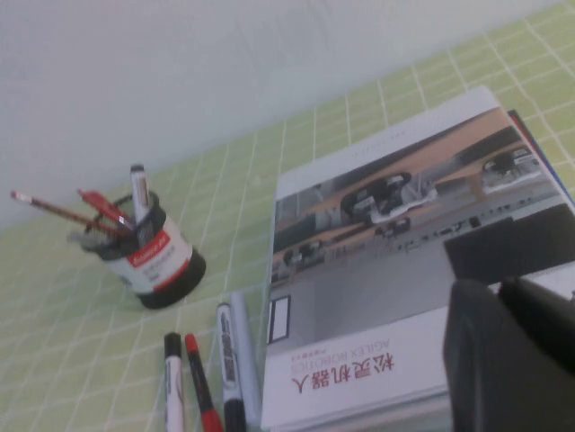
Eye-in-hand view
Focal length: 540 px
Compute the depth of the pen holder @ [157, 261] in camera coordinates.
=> 0.538m
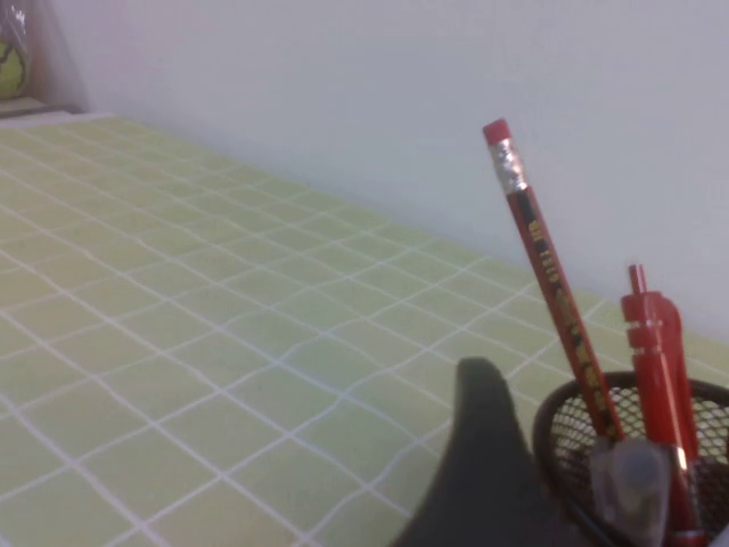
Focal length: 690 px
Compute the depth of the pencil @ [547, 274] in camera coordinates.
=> 0.202m
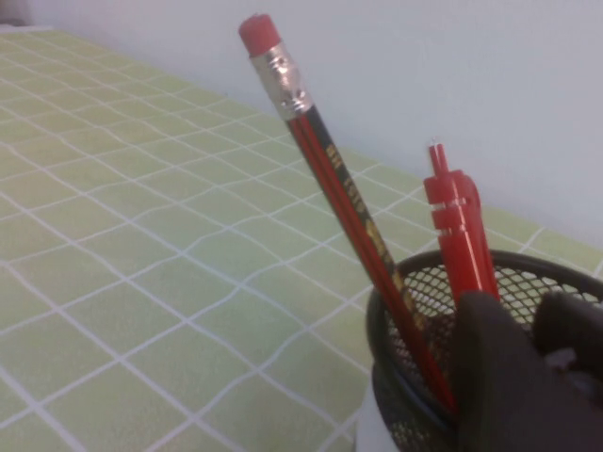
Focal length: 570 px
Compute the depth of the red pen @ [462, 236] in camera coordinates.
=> 0.157m
